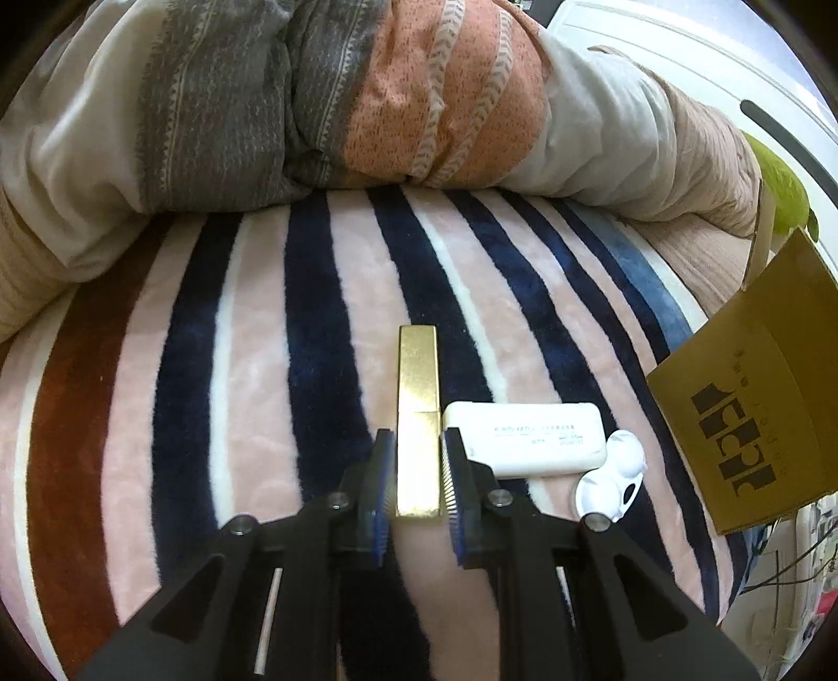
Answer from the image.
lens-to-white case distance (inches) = 5
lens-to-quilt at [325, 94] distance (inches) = 6
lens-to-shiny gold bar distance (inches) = 5
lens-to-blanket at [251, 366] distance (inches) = 5
